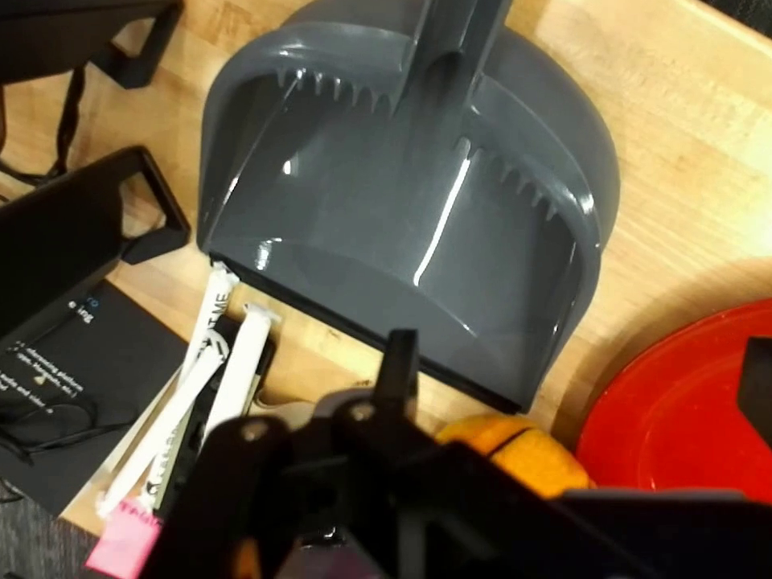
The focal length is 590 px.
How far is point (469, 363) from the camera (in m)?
0.376
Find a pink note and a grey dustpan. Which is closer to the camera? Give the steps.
Pink note: at (121, 552), depth ≈ 52.4 cm
Grey dustpan: at (410, 171), depth ≈ 32.9 cm
Comparison: 32.9 < 52.4
Answer: grey dustpan
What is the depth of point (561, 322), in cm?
31.8
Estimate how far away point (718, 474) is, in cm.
37.6
